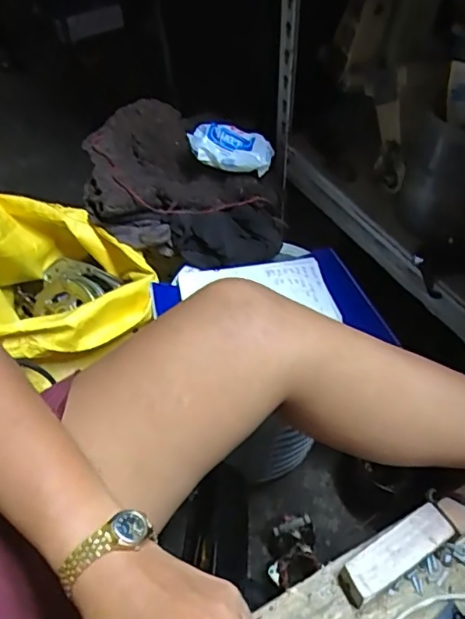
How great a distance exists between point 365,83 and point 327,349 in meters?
0.494

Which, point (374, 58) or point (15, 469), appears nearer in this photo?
point (15, 469)

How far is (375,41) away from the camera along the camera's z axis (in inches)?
28.81

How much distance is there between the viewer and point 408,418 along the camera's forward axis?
0.469m

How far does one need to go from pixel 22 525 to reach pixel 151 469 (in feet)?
0.364

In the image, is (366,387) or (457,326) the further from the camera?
(457,326)

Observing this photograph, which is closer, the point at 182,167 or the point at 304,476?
the point at 182,167

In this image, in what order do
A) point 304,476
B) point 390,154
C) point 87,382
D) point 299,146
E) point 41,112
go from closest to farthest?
point 87,382, point 390,154, point 299,146, point 304,476, point 41,112

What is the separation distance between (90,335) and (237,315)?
300mm

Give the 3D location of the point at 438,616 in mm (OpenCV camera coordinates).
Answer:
(209, 313, 535)

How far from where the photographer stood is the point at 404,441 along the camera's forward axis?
47.5 centimetres

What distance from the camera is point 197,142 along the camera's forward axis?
77.4cm

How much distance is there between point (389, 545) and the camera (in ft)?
1.803

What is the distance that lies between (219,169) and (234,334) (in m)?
0.427

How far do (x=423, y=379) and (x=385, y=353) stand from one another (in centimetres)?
4.1

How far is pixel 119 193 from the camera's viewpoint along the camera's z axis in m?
0.753

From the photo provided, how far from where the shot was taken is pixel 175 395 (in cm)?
41.4

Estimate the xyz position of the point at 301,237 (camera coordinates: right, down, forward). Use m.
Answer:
(0.108, -0.111, 0.825)

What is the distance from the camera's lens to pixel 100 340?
68.3cm

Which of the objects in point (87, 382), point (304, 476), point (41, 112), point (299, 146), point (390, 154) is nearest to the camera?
point (87, 382)

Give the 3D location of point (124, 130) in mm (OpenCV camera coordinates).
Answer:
(-174, -289, 864)

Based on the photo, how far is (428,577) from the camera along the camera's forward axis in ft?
1.840

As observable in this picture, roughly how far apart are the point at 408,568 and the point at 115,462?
1.092ft
